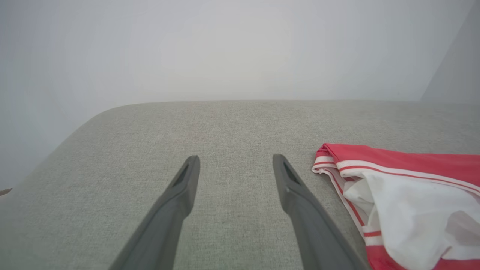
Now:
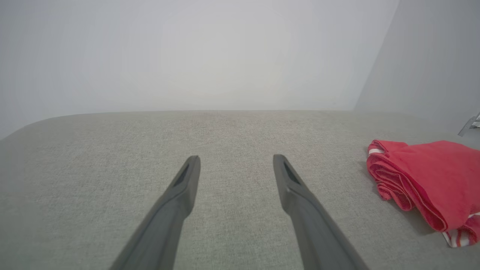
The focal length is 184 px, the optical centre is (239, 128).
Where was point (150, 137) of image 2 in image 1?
[218, 126]
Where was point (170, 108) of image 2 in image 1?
[222, 97]
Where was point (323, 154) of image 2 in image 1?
[406, 150]
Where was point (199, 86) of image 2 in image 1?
[252, 75]
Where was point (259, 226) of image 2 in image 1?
[350, 223]
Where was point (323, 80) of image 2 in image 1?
[388, 67]
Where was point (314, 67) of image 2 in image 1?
[378, 52]
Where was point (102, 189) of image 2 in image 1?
hidden
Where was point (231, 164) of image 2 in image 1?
[307, 156]
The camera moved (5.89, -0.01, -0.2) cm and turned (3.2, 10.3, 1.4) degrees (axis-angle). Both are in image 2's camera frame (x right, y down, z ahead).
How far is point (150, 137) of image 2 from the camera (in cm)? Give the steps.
Same point in image 1: (218, 126)
Lens distortion: small
Corrected for the turn = (218, 126) rotated by (-3.2, -10.3, -1.4) degrees = (183, 137)
Shift in x = 183 − 150 = 33 px
Pixels from centre = 183 − 239 = -56 px
Depth = (focal length × move right − pixels from centre × move ahead) ÷ shift = (184 × 5.89 − (-56) × (-0.2)) ÷ 33 = (1083.76 − 11.2) ÷ 33 = 1072.56 ÷ 33 = 32.5 cm
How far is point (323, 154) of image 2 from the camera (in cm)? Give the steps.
Same point in image 1: (406, 150)
Lens distortion: too large to triangulate
Depth ≈ 30.1 cm
